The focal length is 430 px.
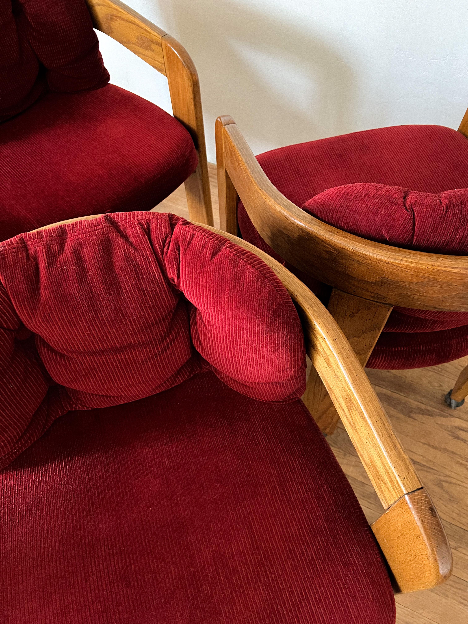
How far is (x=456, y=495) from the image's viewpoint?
109 centimetres

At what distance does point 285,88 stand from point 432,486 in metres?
1.30

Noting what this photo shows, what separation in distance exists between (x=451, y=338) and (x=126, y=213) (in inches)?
25.7

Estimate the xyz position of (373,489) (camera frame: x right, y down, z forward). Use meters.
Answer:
(0.36, 0.46, 1.12)

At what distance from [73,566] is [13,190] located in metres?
0.77

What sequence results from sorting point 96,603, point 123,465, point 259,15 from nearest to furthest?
1. point 96,603
2. point 123,465
3. point 259,15

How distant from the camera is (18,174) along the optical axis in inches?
39.1

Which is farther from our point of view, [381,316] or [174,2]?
[174,2]

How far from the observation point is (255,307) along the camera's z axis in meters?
0.57

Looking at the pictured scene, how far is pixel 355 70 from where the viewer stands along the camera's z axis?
1331 mm

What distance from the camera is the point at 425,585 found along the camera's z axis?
509mm

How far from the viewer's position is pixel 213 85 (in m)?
1.58

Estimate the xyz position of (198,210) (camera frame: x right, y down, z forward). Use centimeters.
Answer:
(-12, -33, 143)

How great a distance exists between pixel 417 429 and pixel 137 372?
855 mm

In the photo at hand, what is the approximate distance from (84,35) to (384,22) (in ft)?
2.68

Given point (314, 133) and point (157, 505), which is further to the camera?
point (314, 133)

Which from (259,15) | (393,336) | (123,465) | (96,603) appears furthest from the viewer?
(259,15)

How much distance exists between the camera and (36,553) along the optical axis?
0.61 metres

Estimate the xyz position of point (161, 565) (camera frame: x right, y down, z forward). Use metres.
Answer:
(-0.10, 0.35, 0.59)

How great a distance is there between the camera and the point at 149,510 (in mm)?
640

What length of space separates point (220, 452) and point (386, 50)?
1220 mm

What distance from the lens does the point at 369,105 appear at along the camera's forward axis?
140 cm

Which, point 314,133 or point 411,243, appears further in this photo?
point 314,133
